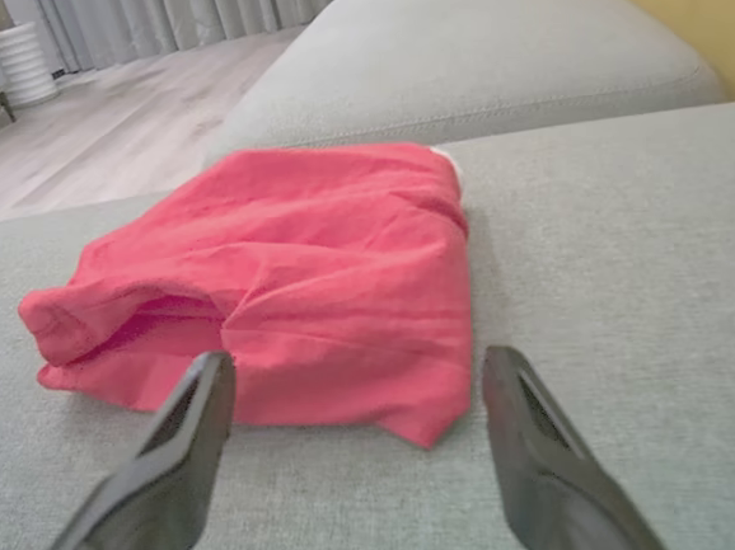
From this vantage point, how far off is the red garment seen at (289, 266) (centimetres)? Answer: 21 centimetres
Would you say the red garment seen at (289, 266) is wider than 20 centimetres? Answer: No
